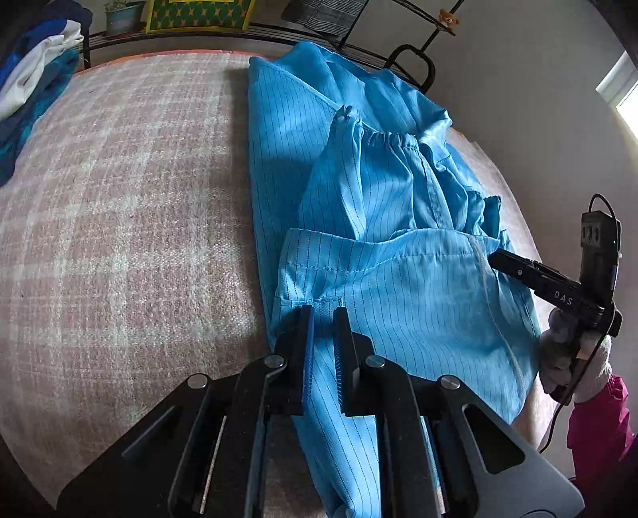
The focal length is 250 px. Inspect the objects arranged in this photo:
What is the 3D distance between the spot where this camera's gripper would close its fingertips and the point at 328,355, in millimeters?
23

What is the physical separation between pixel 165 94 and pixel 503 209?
1.756 feet

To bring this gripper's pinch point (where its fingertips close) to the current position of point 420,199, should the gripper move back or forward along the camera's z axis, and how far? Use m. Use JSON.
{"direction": "forward", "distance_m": 0.038}

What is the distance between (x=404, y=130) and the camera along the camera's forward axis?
246 mm

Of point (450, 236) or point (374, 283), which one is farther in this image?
point (450, 236)

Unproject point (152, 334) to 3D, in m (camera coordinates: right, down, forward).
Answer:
(-0.081, 0.040, 0.094)

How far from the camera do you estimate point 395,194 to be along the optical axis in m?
0.153

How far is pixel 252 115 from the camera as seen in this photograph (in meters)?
0.168

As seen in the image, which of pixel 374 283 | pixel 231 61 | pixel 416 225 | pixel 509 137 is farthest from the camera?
pixel 509 137

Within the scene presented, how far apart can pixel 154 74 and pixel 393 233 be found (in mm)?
307

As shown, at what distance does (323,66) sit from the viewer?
240 millimetres

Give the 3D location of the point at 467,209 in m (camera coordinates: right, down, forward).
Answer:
(0.147, -0.043, 0.210)

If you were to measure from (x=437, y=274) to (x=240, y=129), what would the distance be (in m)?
0.187

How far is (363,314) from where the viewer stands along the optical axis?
133mm

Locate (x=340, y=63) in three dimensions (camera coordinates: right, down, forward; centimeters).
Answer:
(3.7, -33.0, 33.4)

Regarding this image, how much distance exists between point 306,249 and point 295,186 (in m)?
0.049

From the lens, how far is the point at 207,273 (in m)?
0.119

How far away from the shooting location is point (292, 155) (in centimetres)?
15.6

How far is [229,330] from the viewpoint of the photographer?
0.111 m

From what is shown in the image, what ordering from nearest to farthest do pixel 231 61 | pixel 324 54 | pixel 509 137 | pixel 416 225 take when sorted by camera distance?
1. pixel 416 225
2. pixel 231 61
3. pixel 324 54
4. pixel 509 137

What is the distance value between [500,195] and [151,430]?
0.568 metres

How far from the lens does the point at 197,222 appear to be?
0.422ft

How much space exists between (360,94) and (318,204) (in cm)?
22.3

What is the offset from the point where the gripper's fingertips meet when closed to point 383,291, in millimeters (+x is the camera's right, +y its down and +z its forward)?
(38, -12, 11)

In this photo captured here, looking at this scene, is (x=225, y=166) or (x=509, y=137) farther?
(x=509, y=137)

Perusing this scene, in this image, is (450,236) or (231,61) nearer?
(450,236)

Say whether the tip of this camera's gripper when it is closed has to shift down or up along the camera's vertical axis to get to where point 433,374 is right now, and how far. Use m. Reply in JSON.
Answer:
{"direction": "down", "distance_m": 0.040}
